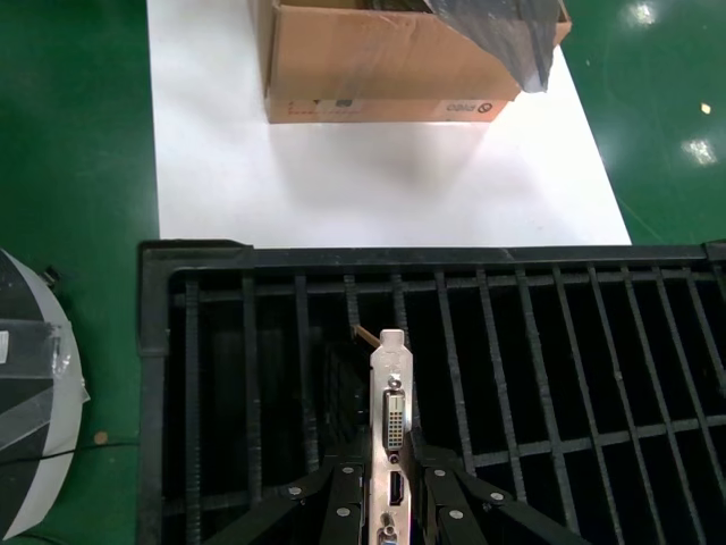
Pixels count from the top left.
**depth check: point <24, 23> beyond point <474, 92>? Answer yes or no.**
Yes.

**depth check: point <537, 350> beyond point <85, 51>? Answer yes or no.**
No.

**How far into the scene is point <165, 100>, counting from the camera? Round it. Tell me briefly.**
About 20 inches from the camera.

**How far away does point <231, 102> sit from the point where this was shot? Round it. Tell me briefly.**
Approximately 21 inches.

